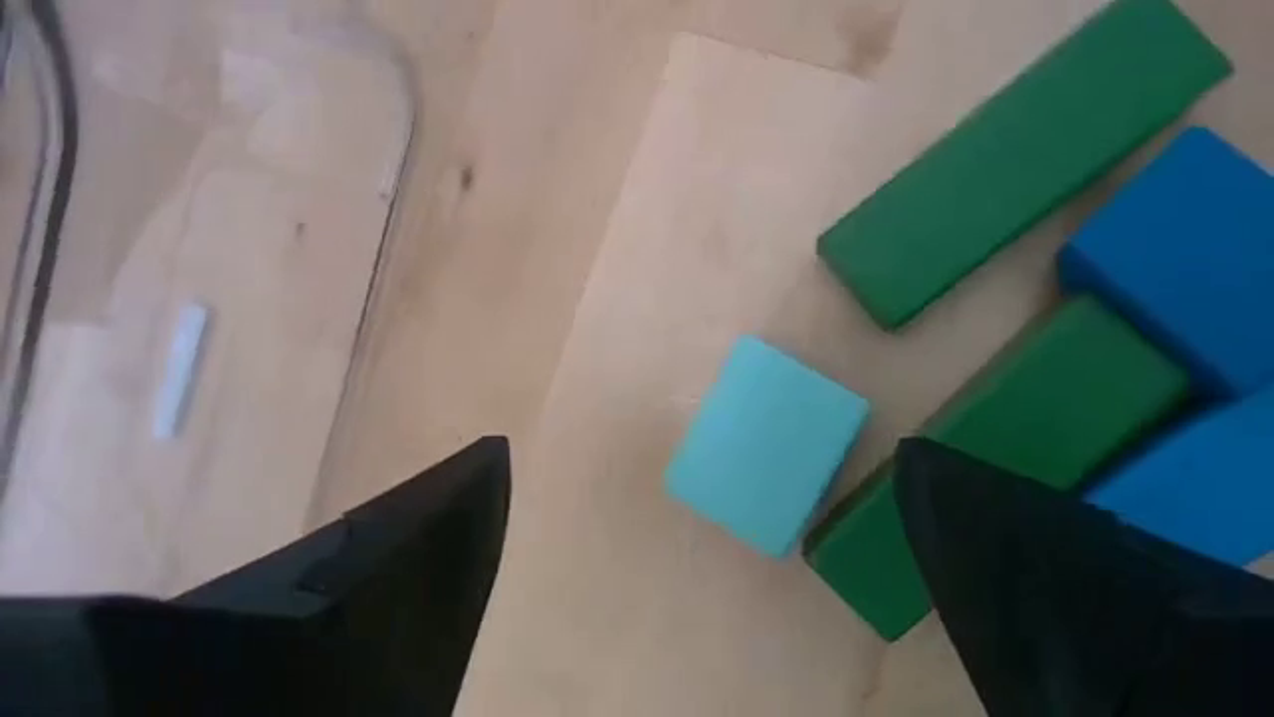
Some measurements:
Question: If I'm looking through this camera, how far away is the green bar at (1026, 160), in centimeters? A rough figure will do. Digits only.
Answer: 12

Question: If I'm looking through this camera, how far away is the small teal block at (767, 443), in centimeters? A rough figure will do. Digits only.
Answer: 13

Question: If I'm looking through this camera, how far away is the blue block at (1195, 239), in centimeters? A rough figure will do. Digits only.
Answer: 11

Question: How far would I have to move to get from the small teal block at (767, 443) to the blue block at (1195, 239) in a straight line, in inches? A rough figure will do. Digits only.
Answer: 3

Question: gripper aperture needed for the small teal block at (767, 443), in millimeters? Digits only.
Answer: 30

